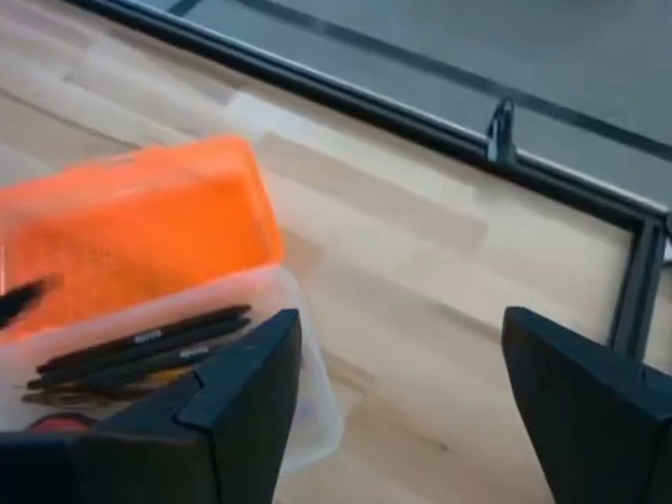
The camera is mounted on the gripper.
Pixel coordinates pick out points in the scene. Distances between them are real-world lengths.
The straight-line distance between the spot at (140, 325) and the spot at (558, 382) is 12.6 in.
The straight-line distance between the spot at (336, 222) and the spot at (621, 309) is 9.4 in.
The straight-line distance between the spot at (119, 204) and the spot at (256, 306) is 6.0 in.
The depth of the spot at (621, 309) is 14.2 in.
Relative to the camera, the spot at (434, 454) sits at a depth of 12.4 in.
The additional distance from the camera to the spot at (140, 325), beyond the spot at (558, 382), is 10.5 in.
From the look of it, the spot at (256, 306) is 14.4 in from the camera.
